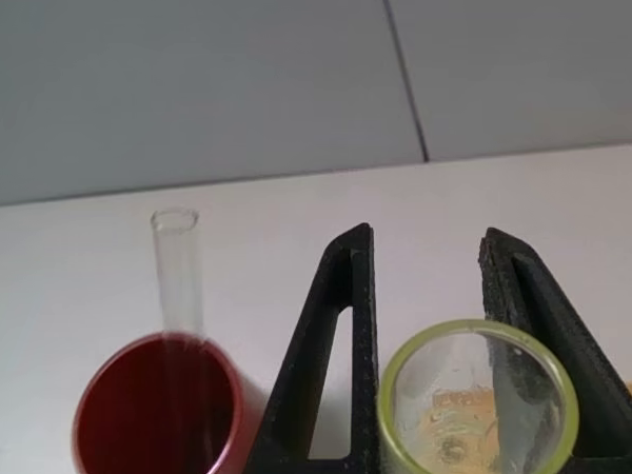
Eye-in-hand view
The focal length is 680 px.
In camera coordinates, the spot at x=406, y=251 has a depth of 16.6in.
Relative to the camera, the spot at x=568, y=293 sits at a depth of 14.8in.
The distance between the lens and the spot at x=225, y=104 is 16.2in.
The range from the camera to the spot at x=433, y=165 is 17.6in.
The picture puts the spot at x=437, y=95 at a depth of 15.3in.
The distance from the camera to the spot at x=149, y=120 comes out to 16.9in.
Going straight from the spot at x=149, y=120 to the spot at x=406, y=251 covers 7.0in.
